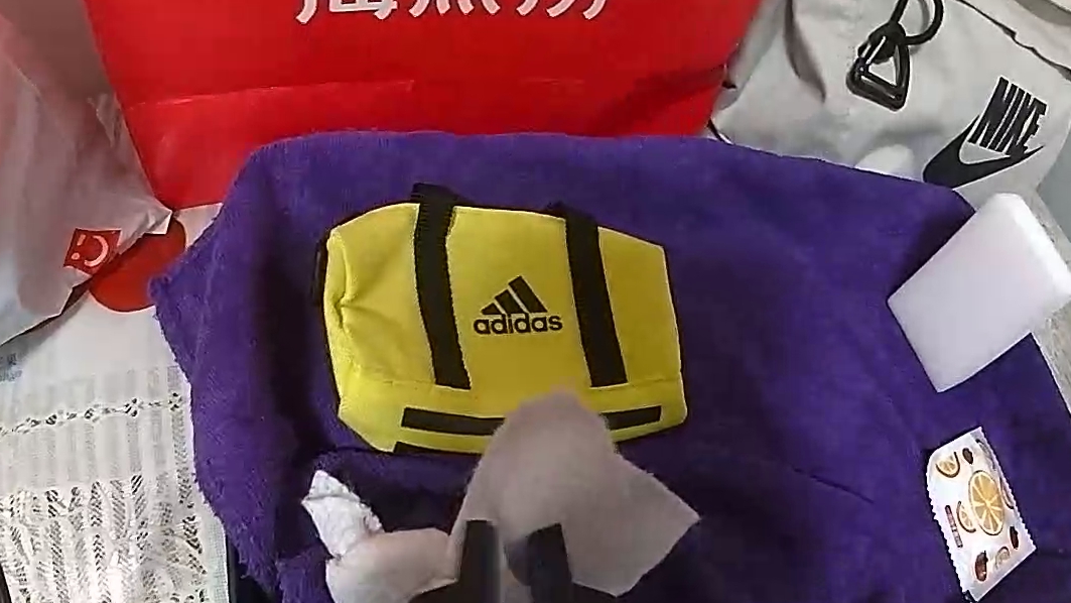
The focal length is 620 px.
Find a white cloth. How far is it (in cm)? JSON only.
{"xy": [549, 467], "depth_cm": 12.4}
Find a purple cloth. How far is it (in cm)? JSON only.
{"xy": [812, 576], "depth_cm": 17.4}
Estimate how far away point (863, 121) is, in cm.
22.3
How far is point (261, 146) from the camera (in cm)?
19.2
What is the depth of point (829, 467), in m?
0.197
